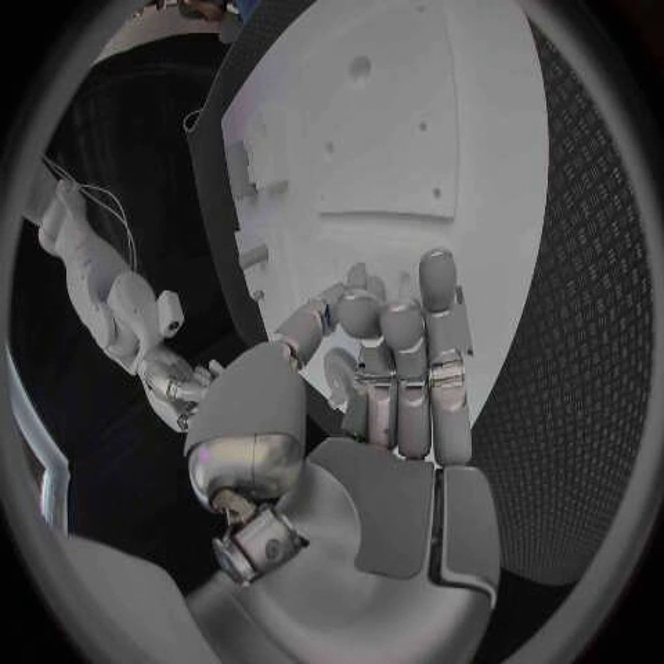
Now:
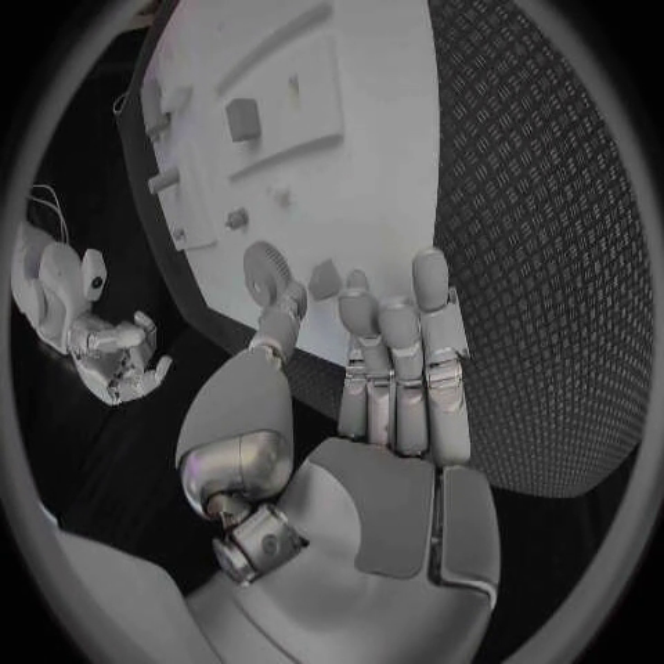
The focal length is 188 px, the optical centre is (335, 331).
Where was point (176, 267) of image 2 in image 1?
[241, 297]
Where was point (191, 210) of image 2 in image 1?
[275, 287]
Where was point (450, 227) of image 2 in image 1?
[492, 416]
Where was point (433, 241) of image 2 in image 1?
[479, 417]
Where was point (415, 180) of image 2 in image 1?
[478, 382]
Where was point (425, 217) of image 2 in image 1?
[477, 403]
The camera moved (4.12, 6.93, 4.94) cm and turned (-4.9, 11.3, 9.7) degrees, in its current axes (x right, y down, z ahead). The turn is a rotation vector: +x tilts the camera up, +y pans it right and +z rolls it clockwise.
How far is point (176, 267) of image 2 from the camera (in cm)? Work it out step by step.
Same point in image 1: (241, 297)
Lens distortion: too large to triangulate
Depth ≈ 35.5 cm
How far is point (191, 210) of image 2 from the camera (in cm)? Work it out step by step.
Same point in image 1: (275, 287)
Lens distortion: too large to triangulate
Depth ≈ 17.2 cm
